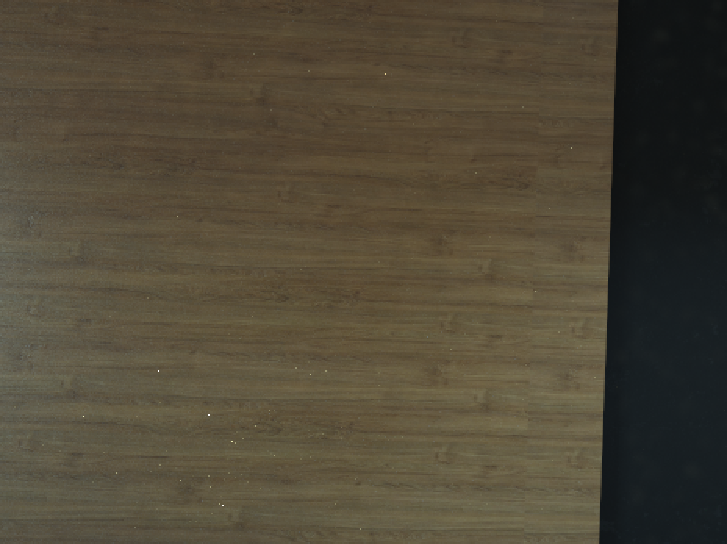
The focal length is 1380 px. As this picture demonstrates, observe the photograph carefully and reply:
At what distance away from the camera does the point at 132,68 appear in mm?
7724

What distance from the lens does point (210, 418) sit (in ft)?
25.0

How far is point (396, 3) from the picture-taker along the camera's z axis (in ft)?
25.3

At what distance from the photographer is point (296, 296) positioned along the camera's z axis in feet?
25.1

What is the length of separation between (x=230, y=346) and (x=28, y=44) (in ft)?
6.44

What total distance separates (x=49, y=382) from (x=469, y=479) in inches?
90.8

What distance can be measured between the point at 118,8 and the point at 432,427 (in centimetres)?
285

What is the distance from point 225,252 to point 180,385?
0.75 meters

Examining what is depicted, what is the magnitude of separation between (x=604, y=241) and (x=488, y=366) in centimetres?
95

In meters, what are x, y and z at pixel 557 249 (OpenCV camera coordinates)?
(1.08, -0.13, 7.63)

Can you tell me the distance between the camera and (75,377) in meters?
7.63

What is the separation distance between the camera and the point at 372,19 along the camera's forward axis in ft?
25.3

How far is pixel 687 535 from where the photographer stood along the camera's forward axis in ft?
25.0

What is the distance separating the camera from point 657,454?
7653 mm

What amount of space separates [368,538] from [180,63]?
9.12 ft

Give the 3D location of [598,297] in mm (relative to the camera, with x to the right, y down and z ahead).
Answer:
(1301, 144, 7607)

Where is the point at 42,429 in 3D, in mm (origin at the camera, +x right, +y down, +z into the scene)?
(-1687, 834, 7623)

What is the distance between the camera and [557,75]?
768cm
